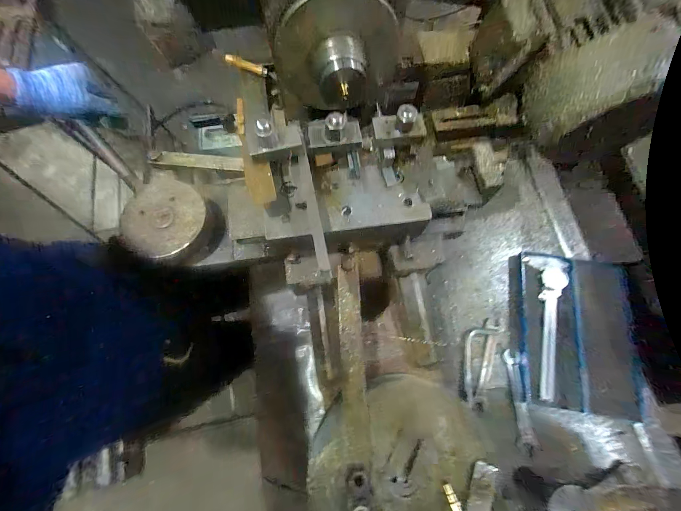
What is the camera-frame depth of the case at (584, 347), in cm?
46.7
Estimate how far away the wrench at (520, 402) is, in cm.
44.2
